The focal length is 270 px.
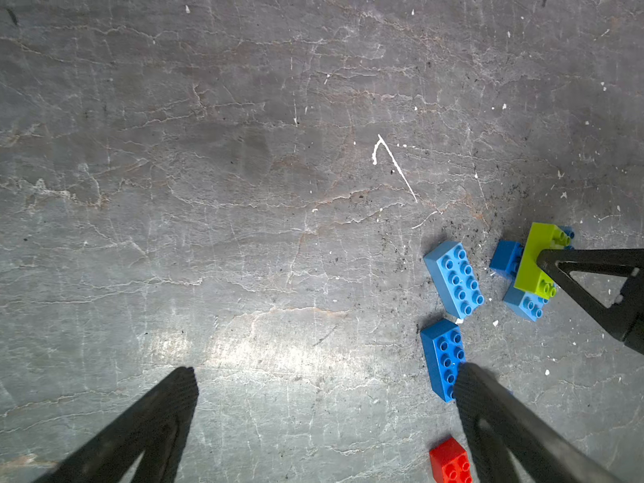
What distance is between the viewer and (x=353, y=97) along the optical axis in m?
0.227

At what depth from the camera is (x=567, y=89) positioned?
30.5cm

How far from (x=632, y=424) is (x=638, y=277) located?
0.393 meters

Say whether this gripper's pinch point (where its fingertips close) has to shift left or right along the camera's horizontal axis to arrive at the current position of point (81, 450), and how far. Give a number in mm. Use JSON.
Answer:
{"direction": "left", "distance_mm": 57}

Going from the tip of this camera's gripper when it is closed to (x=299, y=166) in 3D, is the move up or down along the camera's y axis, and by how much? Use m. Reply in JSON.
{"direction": "up", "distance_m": 0.104}

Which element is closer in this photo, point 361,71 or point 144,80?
point 144,80

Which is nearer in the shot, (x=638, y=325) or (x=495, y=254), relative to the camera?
(x=638, y=325)

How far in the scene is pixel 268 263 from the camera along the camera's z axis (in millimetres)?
218

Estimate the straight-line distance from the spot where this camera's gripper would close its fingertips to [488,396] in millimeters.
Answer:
51

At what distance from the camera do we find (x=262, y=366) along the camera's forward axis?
0.735 feet

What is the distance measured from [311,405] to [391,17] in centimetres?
32.6

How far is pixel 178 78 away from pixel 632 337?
0.355 meters

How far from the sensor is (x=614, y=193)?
0.347 metres

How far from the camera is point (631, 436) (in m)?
0.404

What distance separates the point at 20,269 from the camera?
17.2cm

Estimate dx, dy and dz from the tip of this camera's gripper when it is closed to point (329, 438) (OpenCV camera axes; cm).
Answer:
(0.5, 11.8, 15.1)

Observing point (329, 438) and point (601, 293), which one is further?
point (601, 293)

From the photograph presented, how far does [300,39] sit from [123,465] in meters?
0.248

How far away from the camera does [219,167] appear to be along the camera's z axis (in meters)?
0.200

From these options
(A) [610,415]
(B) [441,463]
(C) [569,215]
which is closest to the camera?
(B) [441,463]

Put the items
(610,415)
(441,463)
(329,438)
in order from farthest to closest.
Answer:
(610,415), (441,463), (329,438)

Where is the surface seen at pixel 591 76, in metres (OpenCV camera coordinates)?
(0.326, -0.187, 0.316)

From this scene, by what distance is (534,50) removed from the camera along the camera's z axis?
285 millimetres

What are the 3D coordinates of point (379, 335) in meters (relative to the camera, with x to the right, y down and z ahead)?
(0.054, 0.081, 0.255)

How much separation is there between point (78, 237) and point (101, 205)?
0.079 ft

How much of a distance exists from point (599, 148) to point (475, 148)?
20.3 centimetres

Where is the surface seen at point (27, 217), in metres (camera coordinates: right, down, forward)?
(-0.184, -0.014, 0.170)
